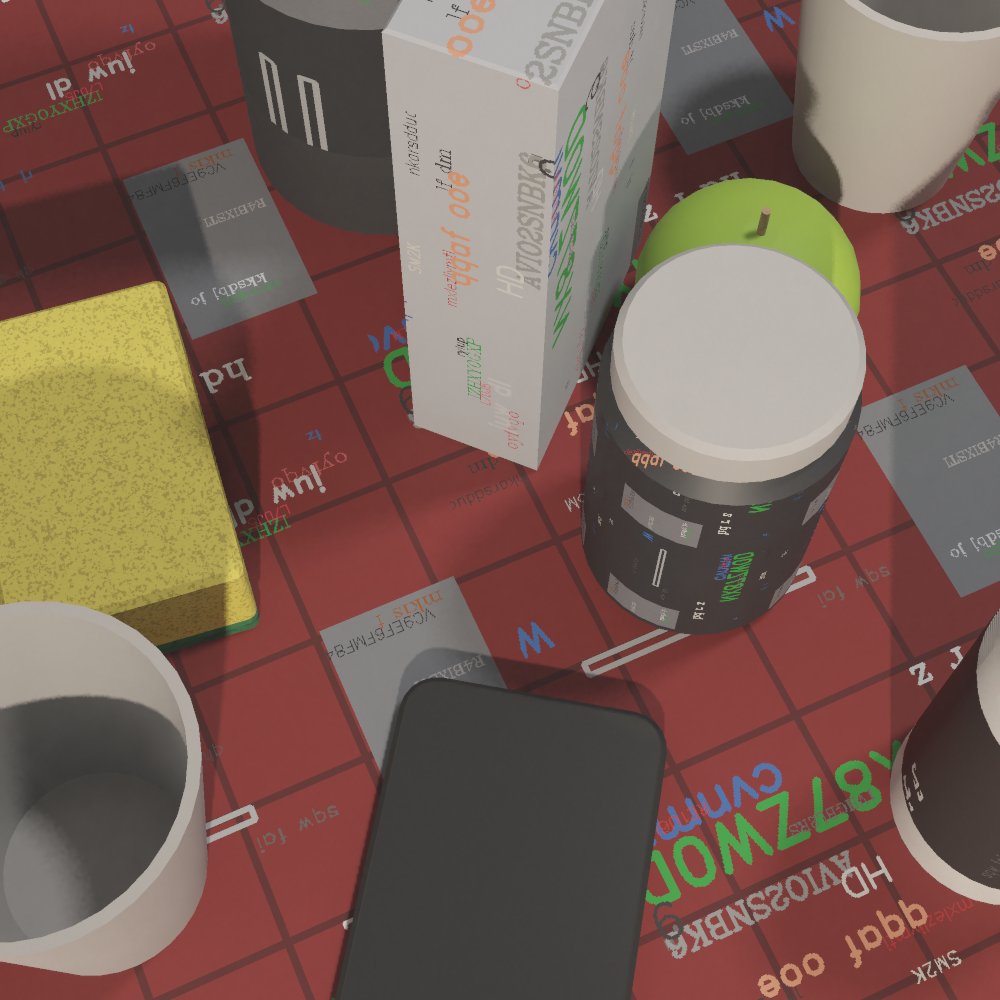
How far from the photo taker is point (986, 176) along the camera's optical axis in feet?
1.795

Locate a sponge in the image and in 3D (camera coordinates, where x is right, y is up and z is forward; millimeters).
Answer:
[115, 473], at (-104, 7, 455)

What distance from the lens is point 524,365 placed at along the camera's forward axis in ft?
1.467

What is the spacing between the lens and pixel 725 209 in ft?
1.539

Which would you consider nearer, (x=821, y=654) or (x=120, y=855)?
(x=120, y=855)

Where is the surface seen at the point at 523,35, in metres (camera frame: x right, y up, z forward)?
(0.005, 0.097, 0.349)

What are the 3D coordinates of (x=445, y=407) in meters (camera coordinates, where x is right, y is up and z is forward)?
(-0.016, 0.027, 0.487)

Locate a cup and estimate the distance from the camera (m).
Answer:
(94, 793), 0.452 m

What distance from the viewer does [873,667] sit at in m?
0.473

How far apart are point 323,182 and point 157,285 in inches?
2.63

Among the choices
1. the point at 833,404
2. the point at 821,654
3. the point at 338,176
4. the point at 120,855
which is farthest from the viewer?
the point at 338,176

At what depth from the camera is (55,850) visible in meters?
0.445

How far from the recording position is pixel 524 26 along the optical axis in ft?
1.147

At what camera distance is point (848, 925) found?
441mm

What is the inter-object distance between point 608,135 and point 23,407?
0.584 feet

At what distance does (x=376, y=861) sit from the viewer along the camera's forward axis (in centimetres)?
44.0

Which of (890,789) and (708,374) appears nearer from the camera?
(708,374)

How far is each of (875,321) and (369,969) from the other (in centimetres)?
25.0

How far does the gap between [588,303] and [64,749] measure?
189 mm
